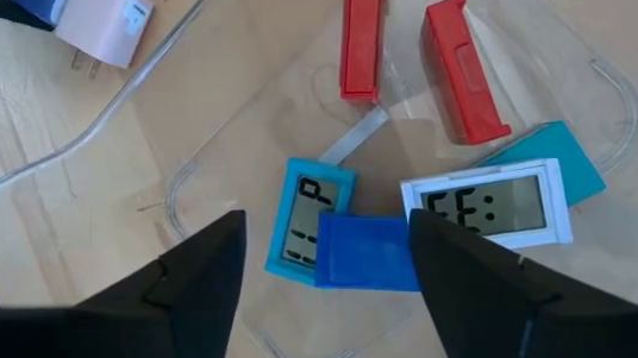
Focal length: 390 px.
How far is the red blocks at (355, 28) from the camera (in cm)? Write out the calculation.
Real size ≈ 1.6 cm
Edge pixels: (342, 27), (380, 30)
Size in the image = √((380 − 342)² + (30 − 27)²) = 38 px
Distance from the camera = focal length × real size / size in the image = 390 × 1.6 / 38 = 16.4 cm
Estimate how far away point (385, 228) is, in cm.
17.9
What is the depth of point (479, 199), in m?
0.158
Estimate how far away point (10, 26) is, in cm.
26.4
